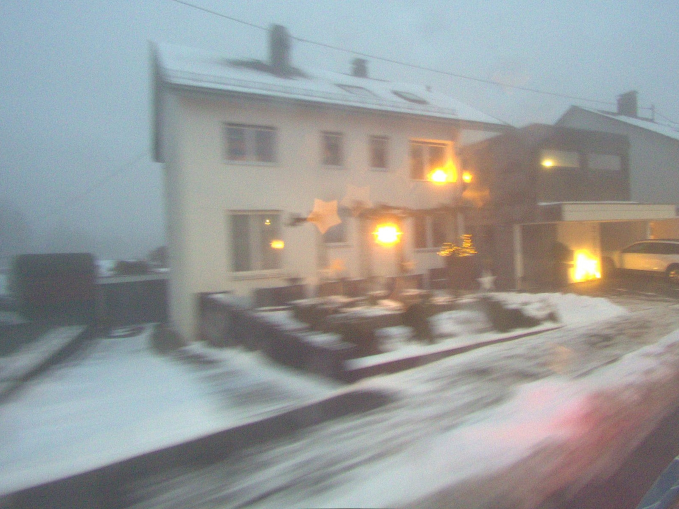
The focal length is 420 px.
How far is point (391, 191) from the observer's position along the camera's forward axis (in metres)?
16.5

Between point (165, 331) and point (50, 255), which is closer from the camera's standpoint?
point (165, 331)

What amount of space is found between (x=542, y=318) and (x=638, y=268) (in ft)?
42.8

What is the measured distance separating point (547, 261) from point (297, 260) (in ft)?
31.2

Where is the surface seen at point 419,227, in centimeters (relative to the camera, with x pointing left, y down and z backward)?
(-392, -127, -2040)

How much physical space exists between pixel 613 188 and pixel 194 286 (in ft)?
51.3

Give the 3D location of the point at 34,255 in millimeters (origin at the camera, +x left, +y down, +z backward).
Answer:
(14680, 69, -20736)

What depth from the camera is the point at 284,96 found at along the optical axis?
64.4 inches

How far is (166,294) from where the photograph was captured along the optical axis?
24.4 meters

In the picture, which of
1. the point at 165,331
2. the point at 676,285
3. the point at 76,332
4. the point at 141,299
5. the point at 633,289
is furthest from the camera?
the point at 141,299

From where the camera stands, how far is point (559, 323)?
25.2 feet

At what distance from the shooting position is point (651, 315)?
9.22 metres

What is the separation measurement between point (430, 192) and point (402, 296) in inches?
265

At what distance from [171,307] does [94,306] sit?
14.3 ft

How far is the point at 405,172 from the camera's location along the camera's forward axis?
16757mm

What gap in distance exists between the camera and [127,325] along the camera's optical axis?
2297 cm

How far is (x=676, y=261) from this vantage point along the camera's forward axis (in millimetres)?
15901

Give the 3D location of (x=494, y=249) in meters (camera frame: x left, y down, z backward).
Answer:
(-6.99, -0.23, -18.79)

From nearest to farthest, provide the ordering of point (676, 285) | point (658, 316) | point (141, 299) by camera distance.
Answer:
point (658, 316) → point (676, 285) → point (141, 299)

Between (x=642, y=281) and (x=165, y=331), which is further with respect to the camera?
(x=165, y=331)

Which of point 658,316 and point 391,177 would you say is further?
point 391,177

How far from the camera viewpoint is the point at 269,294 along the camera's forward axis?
13443 mm

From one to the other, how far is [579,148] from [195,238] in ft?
45.4
